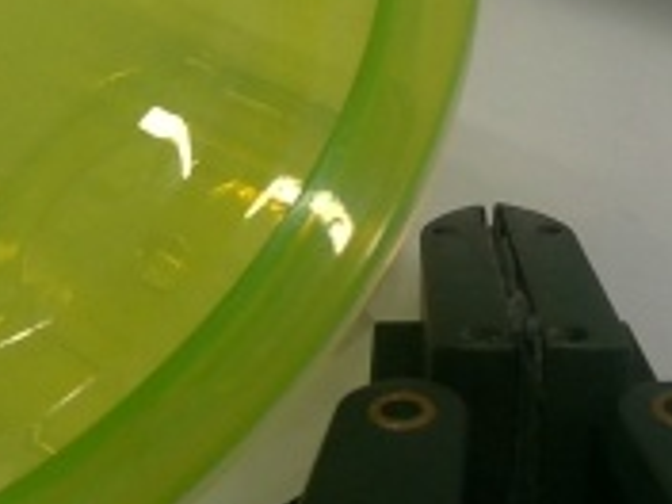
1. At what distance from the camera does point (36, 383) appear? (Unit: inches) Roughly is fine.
around 5 in
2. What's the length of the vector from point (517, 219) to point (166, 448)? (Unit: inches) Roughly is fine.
around 2 in
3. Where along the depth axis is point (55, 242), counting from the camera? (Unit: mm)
around 132 mm
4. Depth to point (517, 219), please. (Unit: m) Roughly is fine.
around 0.10 m
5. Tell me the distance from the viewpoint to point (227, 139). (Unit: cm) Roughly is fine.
around 13 cm
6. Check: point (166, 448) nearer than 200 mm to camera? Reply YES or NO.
YES
